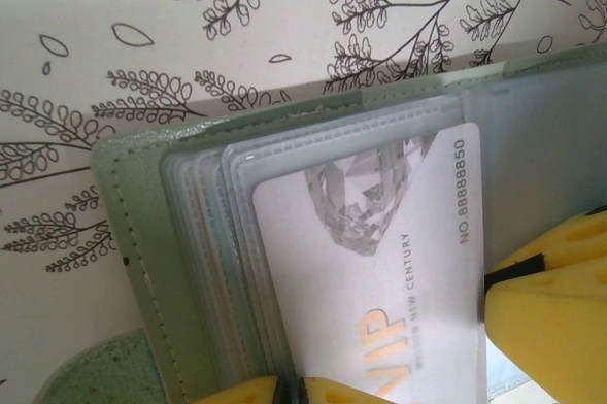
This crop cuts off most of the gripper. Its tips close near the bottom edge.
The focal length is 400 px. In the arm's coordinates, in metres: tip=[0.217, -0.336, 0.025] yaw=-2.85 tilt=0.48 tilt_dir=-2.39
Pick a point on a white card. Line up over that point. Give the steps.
White card: at (383, 309)
Where the gripper would land: (273, 372)
Gap right in the image ≈ 0.022 m
Gap up in the image ≈ 0.018 m
Image right, in the arm's axes = (cos(yaw), sin(yaw)) = (cos(-2.85), sin(-2.85)) = (-0.958, -0.287)
Image up, in the arm's axes = (-sin(yaw), cos(yaw)) = (0.287, -0.958)
Move = gap right × image right + gap up × image up = 0.022 × (-0.958, -0.287) + 0.018 × (0.287, -0.958) = (-0.016, -0.024) m
New position = tip + move = (0.217, -0.336) + (-0.016, -0.024) = (0.201, -0.360) m
Distance to move = √((-0.016)² + (-0.024)²) = 0.029 m
Lined up already (within 0.02 m)? 0.029 ≥ 0.02, so no
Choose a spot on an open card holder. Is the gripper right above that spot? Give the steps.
Open card holder: at (136, 258)
Where the gripper would land: (273, 372)
Gap right in the image ≈ -0.030 m
Gap up in the image ≈ 0.035 m
Image right, in the arm's axes = (cos(yaw), sin(yaw)) = (cos(-2.85), sin(-2.85)) = (-0.958, -0.287)
Image up, in the arm's axes = (-sin(yaw), cos(yaw)) = (0.287, -0.958)
Move = gap right × image right + gap up × image up = -0.030 × (-0.958, -0.287) + 0.035 × (0.287, -0.958) = (0.039, -0.025) m
New position = tip + move = (0.217, -0.336) + (0.039, -0.025) = (0.256, -0.361) m
Distance to move = √(0.039² + (-0.025)²) = 0.046 m
Lined up (within 0.02 m)? 0.046 ≥ 0.02, so no
